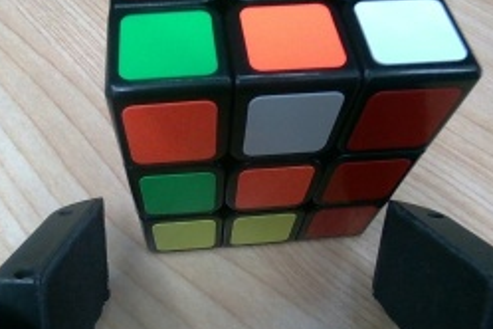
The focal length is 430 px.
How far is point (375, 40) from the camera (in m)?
0.058
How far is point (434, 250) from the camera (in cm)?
7.2
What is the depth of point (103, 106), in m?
0.134
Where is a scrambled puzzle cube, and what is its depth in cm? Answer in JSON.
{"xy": [292, 78], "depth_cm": 5.6}
